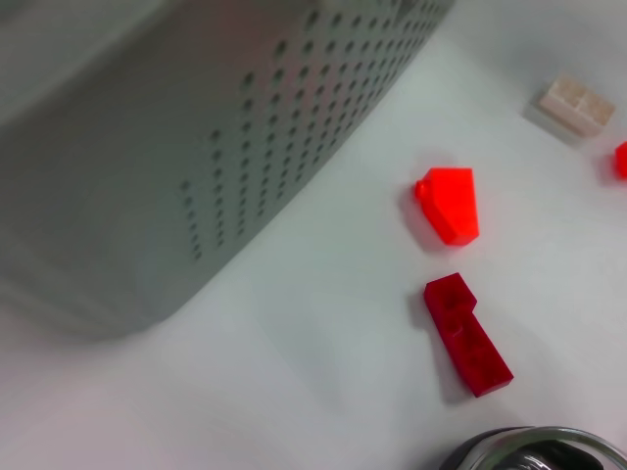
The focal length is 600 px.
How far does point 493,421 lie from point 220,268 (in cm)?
12.7

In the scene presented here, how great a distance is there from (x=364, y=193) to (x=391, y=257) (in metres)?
0.031

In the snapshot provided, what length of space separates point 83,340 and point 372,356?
0.377 ft

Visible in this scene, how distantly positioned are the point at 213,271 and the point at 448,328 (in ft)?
0.322

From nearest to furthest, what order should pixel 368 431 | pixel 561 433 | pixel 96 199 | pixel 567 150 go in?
1. pixel 96 199
2. pixel 561 433
3. pixel 368 431
4. pixel 567 150

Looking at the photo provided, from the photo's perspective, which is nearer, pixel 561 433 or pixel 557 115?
pixel 561 433

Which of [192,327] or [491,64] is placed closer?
[192,327]

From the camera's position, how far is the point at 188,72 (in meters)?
0.098

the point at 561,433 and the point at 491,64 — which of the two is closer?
the point at 561,433

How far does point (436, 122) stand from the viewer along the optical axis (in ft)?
0.929

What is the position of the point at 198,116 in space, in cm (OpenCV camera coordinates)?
(-2.0, -2.3, 11.2)

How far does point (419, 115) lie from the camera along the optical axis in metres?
0.283

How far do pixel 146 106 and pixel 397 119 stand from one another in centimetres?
20.1

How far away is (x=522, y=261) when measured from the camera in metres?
0.268

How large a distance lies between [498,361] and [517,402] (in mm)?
23

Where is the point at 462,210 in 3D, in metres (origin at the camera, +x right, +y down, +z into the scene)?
(0.067, -0.012, 0.256)

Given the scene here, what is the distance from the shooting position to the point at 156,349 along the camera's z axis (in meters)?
0.236

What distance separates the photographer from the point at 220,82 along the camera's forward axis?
4.31 inches

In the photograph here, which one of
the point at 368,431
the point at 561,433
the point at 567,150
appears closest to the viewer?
the point at 561,433

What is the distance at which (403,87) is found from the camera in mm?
286

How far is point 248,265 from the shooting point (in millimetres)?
252

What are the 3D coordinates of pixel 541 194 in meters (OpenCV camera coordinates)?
(0.109, -0.021, 0.279)

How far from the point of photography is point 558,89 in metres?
0.284
